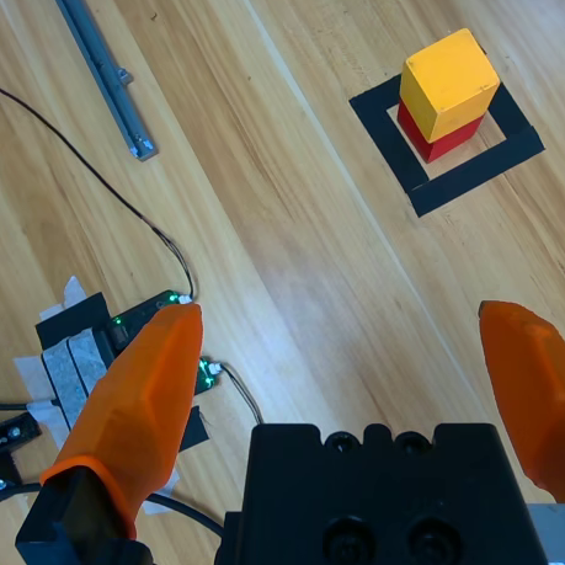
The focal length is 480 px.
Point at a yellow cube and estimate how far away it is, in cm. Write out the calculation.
Location: (449, 79)
Edge pixels: (407, 108), (489, 61)
Apparent span = sqrt((489 - 407)^2 + (108 - 61)^2) = 95 px
Real span: about 5.4 cm
Distance = focal length * real span / apparent span = 480 * 5.4 / 95 = 27.3 cm
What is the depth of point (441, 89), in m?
0.268
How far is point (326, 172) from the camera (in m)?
0.350
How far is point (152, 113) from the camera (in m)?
0.364
